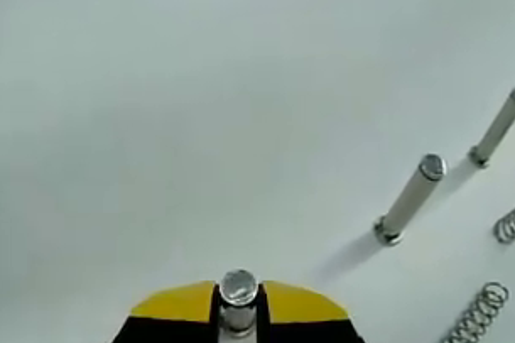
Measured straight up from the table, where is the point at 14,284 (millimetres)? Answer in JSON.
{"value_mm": 0}
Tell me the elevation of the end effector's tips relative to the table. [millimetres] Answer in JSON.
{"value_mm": 39}
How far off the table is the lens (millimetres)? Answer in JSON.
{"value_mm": 163}
